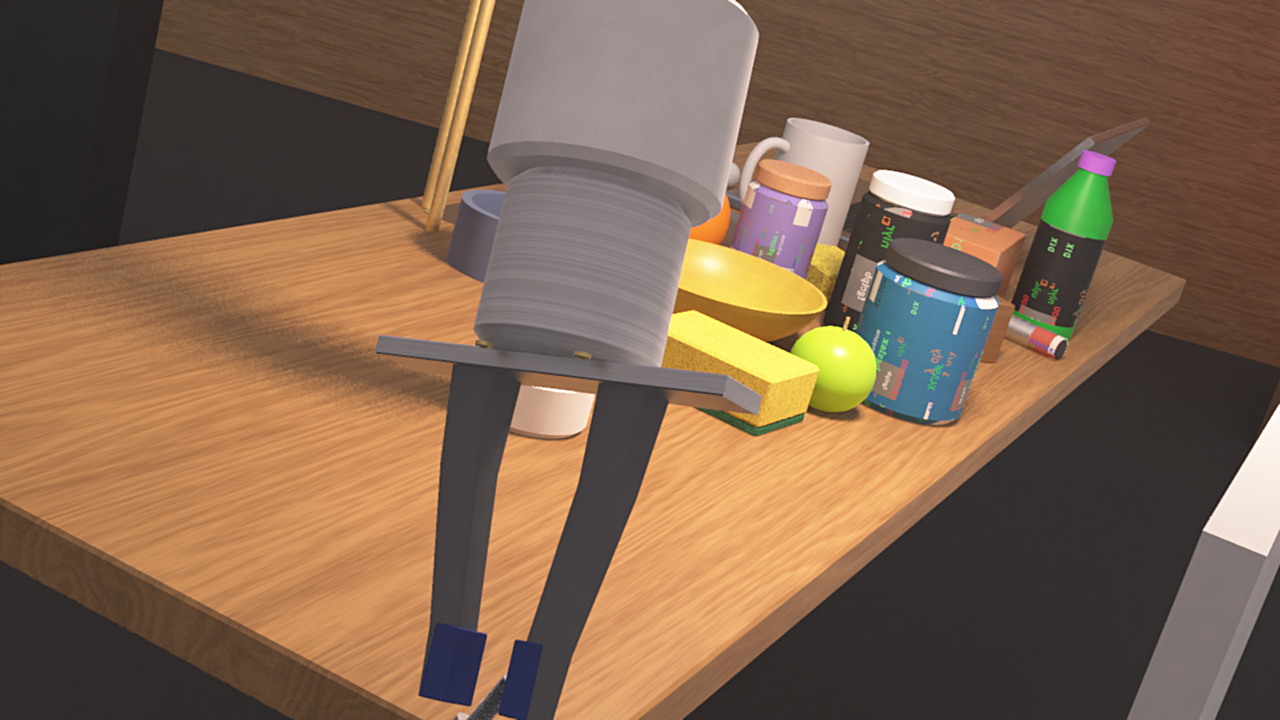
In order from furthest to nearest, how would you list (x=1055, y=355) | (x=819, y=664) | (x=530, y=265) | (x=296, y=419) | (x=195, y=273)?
1. (x=819, y=664)
2. (x=1055, y=355)
3. (x=195, y=273)
4. (x=296, y=419)
5. (x=530, y=265)

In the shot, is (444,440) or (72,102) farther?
(72,102)

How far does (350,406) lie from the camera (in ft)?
3.29

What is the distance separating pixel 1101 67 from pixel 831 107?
2.197 ft

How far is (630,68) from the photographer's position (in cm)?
51.0

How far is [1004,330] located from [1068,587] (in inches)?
55.97

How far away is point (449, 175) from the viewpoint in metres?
1.36

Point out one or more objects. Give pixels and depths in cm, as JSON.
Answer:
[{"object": "sponge", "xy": [746, 365], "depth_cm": 113.9}, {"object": "jar", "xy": [783, 215], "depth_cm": 142.0}]

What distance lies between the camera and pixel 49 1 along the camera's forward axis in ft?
8.25

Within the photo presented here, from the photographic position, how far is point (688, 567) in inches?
36.25

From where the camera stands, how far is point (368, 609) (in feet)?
2.58

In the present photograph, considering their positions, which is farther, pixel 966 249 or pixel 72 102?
pixel 72 102

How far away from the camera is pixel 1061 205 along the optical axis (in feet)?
5.12

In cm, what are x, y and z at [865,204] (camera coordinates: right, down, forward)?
(17.2, -11.9, 137.8)

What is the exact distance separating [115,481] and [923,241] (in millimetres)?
650

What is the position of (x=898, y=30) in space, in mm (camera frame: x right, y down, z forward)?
(640, -816, 4468)

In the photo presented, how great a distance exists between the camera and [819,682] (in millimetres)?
2240

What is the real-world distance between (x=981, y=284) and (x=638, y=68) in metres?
0.76
